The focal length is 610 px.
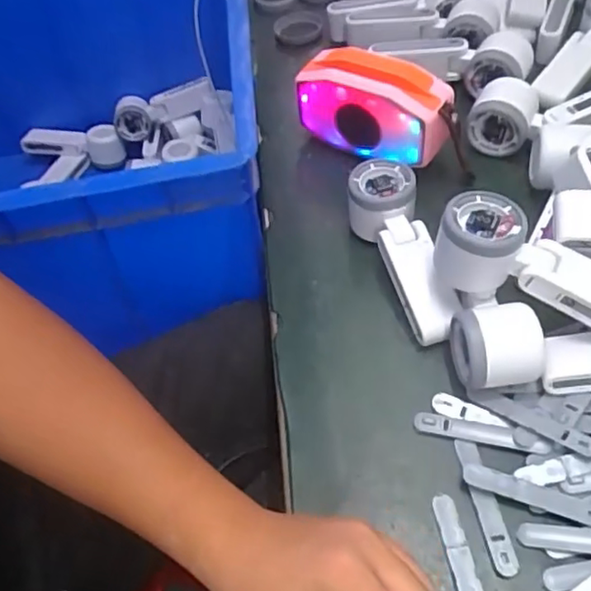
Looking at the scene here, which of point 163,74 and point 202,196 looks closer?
point 202,196

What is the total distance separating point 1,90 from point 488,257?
0.826 meters

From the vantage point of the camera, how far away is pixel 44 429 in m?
0.365

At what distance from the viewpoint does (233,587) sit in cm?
34.4

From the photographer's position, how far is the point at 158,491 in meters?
0.361

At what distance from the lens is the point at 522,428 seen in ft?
1.433

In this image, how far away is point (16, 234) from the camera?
19.92 inches

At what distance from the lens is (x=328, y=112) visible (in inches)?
23.14

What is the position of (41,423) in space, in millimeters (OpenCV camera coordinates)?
(-151, 76, 364)

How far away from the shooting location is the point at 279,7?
30.68 inches

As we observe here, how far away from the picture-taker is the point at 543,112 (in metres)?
0.584

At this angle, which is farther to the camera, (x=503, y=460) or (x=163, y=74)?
(x=163, y=74)

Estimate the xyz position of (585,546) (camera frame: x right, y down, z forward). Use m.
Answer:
(0.187, 0.161, 0.395)

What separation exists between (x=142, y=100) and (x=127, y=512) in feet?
2.457

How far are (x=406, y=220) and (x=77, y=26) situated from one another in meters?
0.629

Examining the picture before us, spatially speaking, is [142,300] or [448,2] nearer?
[142,300]

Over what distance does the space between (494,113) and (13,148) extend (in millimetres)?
768

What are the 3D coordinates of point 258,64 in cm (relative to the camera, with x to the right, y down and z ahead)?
(-4.2, -26.3, 70.0)

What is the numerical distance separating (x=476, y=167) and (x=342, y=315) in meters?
0.216

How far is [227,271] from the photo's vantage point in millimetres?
601

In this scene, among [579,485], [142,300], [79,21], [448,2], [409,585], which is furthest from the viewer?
[79,21]

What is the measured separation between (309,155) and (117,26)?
445 mm

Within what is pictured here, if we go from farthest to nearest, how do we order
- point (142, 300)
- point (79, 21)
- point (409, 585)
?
point (79, 21) → point (142, 300) → point (409, 585)
